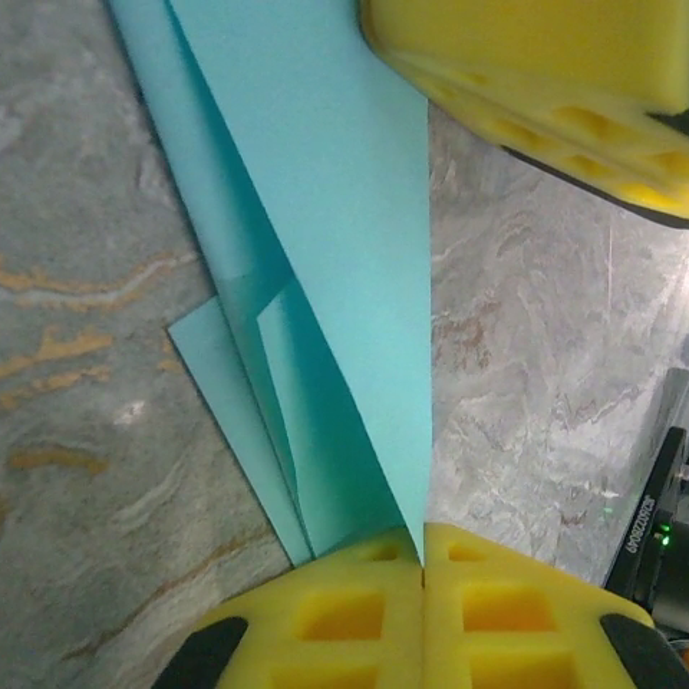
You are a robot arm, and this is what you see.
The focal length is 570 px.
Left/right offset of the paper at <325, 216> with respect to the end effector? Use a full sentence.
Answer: Compared with the fingertips, the paper at <325, 216> sits off to the side by 12 mm left.
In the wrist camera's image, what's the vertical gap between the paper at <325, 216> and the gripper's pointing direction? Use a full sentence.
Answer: From the hand camera's perspective, the paper at <325, 216> is offset from the gripper centerline by 56 mm up.
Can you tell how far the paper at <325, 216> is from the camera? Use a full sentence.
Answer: Looking through the camera, the paper at <325, 216> is about 69 mm away.
